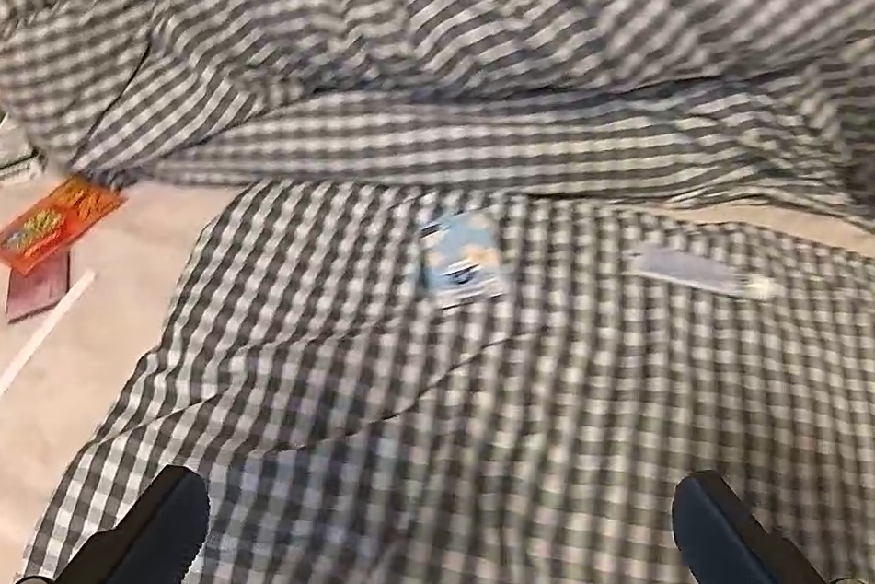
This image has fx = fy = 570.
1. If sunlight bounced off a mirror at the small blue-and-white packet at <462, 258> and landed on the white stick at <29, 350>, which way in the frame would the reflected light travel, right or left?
left
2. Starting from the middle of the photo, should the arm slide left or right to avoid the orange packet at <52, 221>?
right
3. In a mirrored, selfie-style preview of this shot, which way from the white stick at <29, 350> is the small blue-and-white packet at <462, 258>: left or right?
left
